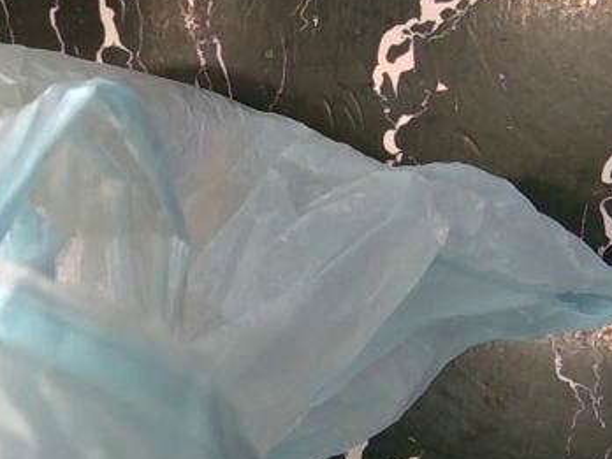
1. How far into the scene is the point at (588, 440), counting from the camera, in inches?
12.3 in.
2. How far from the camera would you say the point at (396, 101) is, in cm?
32.8 cm.
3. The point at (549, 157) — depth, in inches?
12.1 in.
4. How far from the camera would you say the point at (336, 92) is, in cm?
33.8 cm.
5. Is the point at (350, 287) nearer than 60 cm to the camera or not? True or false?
True.
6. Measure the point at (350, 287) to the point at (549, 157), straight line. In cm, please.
10.7 cm.
